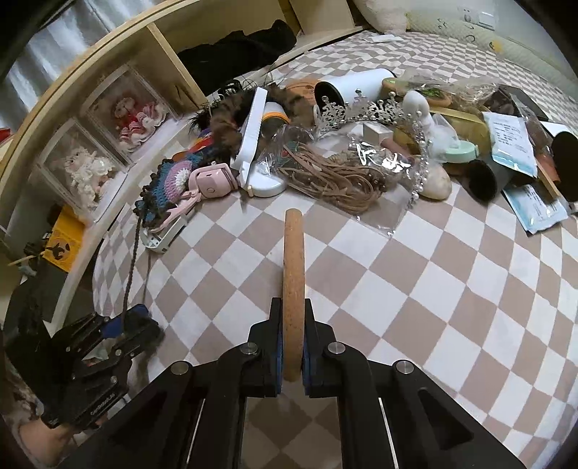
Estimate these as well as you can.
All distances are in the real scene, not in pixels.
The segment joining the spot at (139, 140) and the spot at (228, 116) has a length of 29.3 cm.
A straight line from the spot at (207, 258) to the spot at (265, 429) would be 16.9 cm long.
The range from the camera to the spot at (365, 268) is 17.2 cm.
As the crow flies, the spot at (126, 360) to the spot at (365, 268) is 22.1 cm.
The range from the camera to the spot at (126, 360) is 13.7 cm.
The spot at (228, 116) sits 25.0 cm from the camera.
